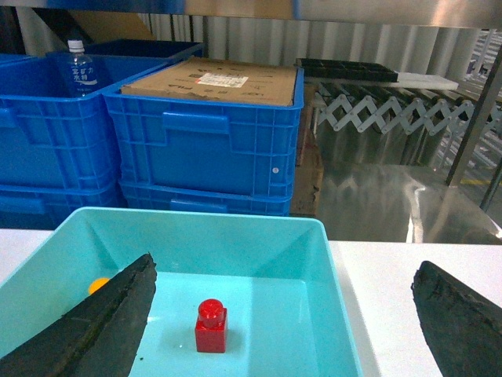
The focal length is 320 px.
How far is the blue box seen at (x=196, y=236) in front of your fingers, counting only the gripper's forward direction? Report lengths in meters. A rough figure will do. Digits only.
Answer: 0.25
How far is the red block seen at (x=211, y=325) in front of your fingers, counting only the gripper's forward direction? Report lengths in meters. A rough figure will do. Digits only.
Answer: 0.13
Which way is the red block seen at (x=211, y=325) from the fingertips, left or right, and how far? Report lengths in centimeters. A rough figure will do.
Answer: left by 6
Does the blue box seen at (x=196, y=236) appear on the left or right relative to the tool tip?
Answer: left
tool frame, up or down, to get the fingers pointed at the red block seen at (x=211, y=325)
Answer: down
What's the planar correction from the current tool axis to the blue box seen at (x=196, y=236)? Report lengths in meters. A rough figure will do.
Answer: left by 0.09 and down by 0.18
